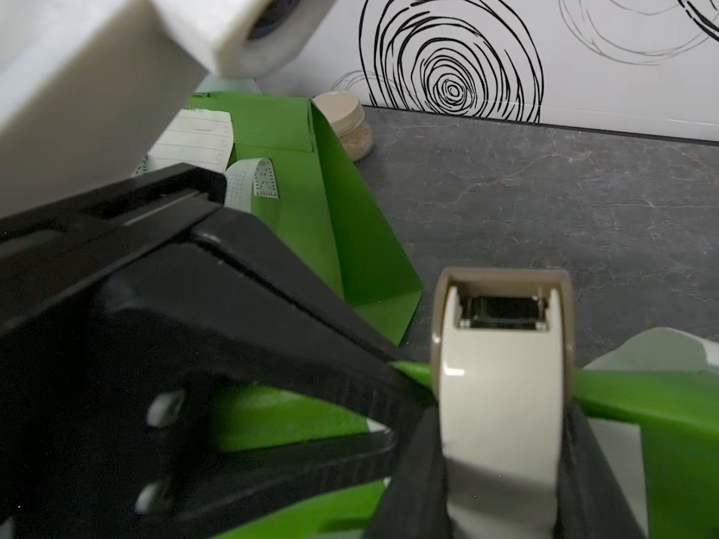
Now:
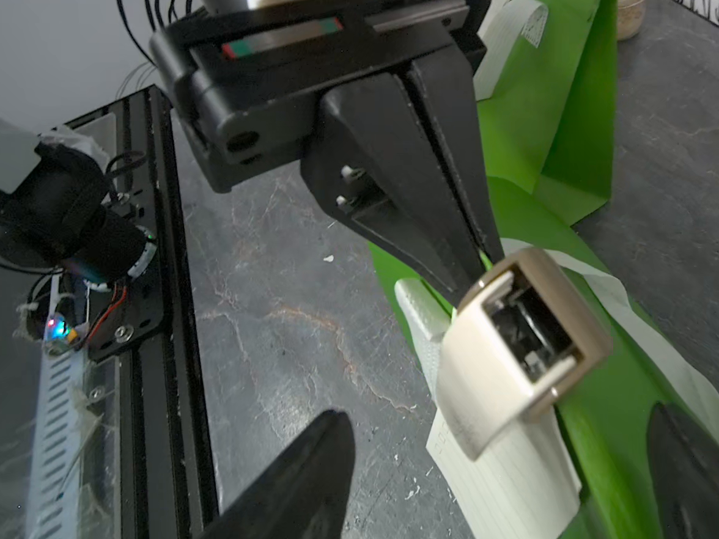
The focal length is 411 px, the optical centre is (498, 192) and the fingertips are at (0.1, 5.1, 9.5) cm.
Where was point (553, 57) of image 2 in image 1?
[298, 197]
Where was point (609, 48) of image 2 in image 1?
[348, 168]
